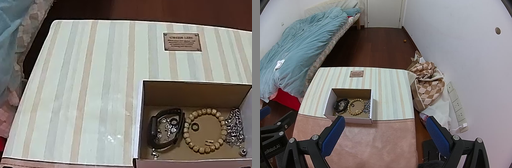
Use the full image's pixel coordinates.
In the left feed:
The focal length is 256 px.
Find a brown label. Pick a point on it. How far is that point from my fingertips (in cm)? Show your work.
Where the fingertips would meet: at (124, 160), depth ≈ 13.1 cm
Brown label: at (181, 41), depth ≈ 50.2 cm
Ahead = object depth - fingertip depth = 50.2 - 13.1 = 37.1 cm
Right of the fingertips ≈ 11.4 cm
Down from the fingertips ≈ -14.1 cm
Total distance = √(ahead² + right² + down²) = √(37.1² + 11.4² + (-14.1)²) = 41.3 cm
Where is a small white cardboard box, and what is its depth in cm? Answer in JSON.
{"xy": [200, 165], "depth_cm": 31.6}
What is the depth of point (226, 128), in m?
0.390
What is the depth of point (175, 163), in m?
0.310
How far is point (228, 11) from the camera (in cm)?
121.8
